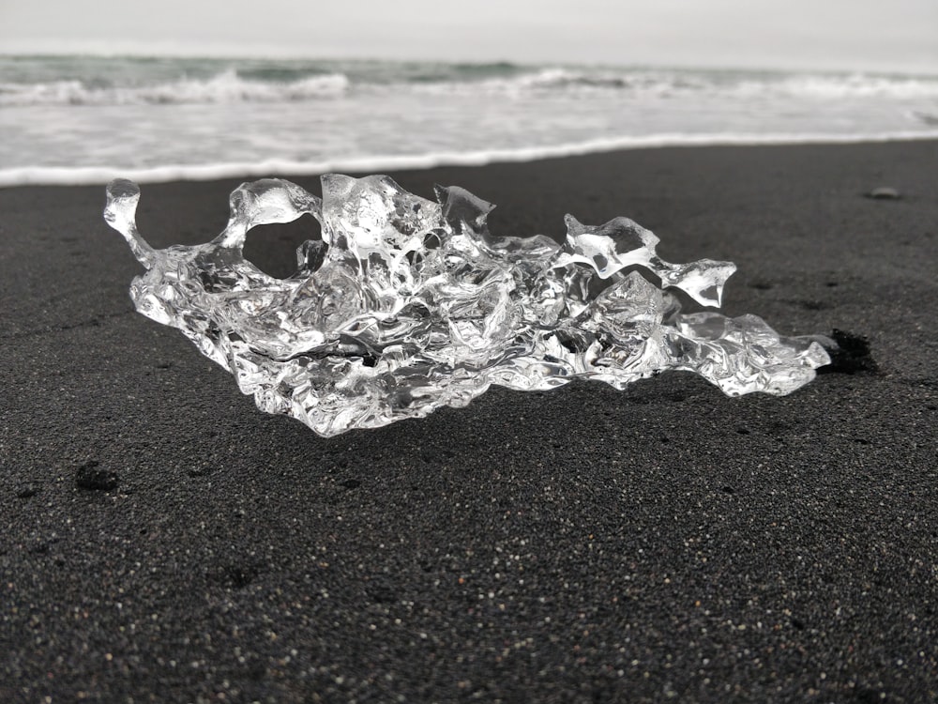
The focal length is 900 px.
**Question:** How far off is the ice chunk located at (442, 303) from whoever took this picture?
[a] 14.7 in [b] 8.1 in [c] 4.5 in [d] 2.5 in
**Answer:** a

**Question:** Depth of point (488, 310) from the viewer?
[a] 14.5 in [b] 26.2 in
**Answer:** a

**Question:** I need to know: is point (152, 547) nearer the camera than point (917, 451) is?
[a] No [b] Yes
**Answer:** b

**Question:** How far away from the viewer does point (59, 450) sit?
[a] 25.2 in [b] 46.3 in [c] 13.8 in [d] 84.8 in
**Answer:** c

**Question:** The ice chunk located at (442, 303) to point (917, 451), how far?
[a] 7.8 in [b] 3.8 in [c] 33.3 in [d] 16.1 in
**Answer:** a

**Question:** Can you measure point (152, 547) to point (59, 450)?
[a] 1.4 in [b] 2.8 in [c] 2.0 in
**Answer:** b

